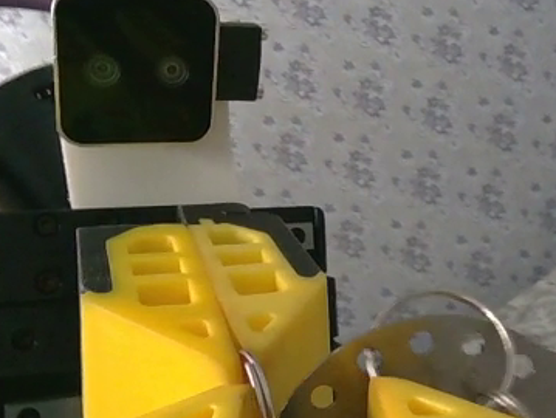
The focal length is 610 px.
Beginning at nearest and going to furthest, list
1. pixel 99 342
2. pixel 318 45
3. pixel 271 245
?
pixel 99 342 → pixel 271 245 → pixel 318 45

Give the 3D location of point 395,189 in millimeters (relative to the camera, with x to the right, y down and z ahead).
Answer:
(145, -24, 741)

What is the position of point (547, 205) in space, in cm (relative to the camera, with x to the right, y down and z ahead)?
(34.4, -0.5, 75.7)

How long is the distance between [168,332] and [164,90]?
9.0 centimetres

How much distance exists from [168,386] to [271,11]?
0.651 metres

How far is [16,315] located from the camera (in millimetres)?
164

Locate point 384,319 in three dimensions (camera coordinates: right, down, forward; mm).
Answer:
(135, 139, 764)

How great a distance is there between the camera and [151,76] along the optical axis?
6.76 inches

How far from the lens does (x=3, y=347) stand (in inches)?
6.47

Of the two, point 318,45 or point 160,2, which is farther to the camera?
point 318,45

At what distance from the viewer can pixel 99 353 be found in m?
0.112

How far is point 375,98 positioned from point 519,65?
0.613ft

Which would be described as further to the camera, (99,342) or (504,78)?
(504,78)

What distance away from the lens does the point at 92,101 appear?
6.79 inches

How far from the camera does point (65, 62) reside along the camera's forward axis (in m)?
0.166

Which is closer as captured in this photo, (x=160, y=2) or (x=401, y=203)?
(x=160, y=2)

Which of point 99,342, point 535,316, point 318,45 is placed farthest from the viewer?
point 318,45

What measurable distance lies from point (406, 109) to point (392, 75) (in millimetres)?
45

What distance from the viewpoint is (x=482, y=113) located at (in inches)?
28.93

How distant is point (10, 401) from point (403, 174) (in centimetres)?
62.1

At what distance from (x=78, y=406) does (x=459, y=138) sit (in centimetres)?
64.6

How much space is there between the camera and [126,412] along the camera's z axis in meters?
0.109

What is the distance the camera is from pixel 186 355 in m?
0.101
